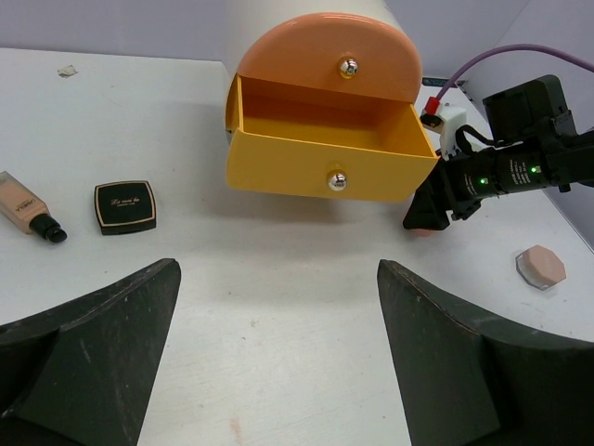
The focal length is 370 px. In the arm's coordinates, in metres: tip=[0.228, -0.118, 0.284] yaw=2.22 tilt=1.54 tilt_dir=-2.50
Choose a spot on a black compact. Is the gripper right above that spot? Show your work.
Black compact: pixel (125, 206)
Where the gripper would land: (205, 404)
Offset right in the picture ≈ -0.127 m
Offset up in the picture ≈ 0.203 m
Picture right, in the arm's axes = (cos(yaw), sin(yaw)) = (cos(2.22), sin(2.22)) = (-0.605, 0.797)
Picture up, in the arm's axes = (-sin(yaw), cos(yaw)) = (-0.797, -0.605)
Move = offset right × picture right + offset up × picture up = -0.127 × (-0.605, 0.797) + 0.203 × (-0.797, -0.605) = (-0.085, -0.224) m
Target = tip + move = (0.228, -0.118) + (-0.085, -0.224) = (0.143, -0.342) m
Length of the move = √((-0.085)² + (-0.224)²) = 0.240 m
Lined up (within 0.02 m)? 0.240 ≥ 0.02, so no
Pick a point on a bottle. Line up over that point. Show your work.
Bottle: pixel (28, 206)
Where the gripper would land: (205, 404)
Offset right in the picture ≈ -0.219 m
Offset up in the picture ≈ 0.173 m
Picture right, in the arm's axes = (cos(yaw), sin(yaw)) = (cos(2.22), sin(2.22)) = (-0.605, 0.797)
Picture up, in the arm's axes = (-sin(yaw), cos(yaw)) = (-0.797, -0.605)
Move = offset right × picture right + offset up × picture up = -0.219 × (-0.605, 0.797) + 0.173 × (-0.797, -0.605) = (-0.005, -0.279) m
Target = tip + move = (0.228, -0.118) + (-0.005, -0.279) = (0.223, -0.397) m
Length of the move = √((-0.005)² + (-0.279)²) = 0.279 m
Lined up to begin with (within 0.02 m)? 0.279 ≥ 0.02, so no
